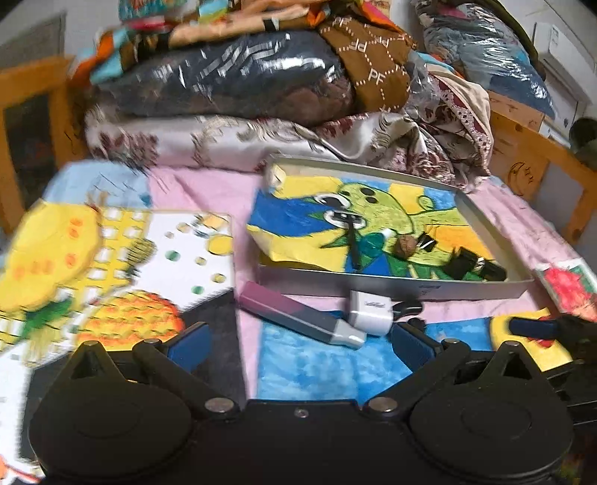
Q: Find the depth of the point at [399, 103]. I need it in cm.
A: The depth is 48.8cm.
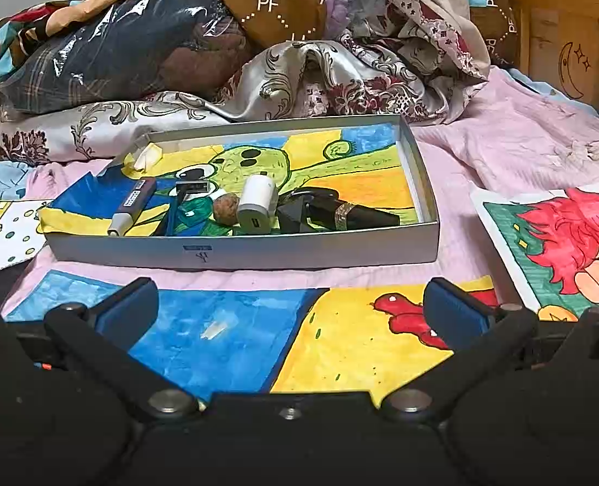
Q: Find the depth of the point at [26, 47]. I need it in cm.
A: The depth is 55.5cm.
